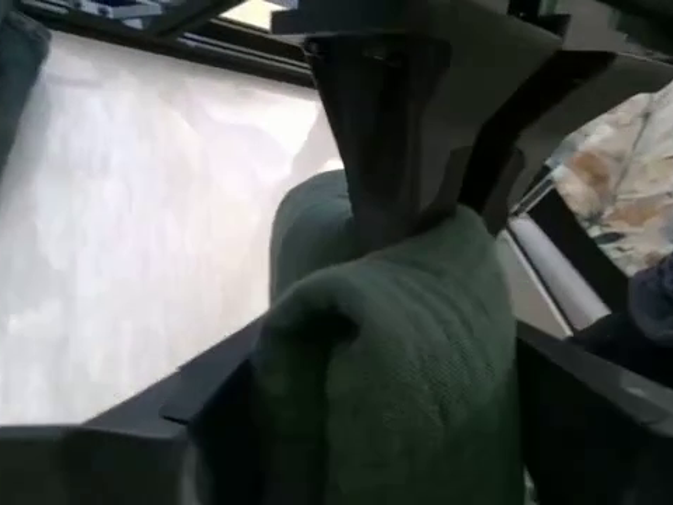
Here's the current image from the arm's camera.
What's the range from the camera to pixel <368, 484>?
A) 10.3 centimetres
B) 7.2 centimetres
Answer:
B) 7.2 centimetres
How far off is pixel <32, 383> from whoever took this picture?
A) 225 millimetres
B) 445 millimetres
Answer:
A) 225 millimetres
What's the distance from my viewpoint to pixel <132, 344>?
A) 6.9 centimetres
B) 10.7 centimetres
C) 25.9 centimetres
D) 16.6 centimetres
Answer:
C) 25.9 centimetres
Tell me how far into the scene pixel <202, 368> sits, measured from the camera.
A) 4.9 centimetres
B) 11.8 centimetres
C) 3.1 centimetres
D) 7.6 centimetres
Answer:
D) 7.6 centimetres
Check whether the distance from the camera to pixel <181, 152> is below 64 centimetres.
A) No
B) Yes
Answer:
B) Yes
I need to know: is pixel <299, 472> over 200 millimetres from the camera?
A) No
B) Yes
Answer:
A) No
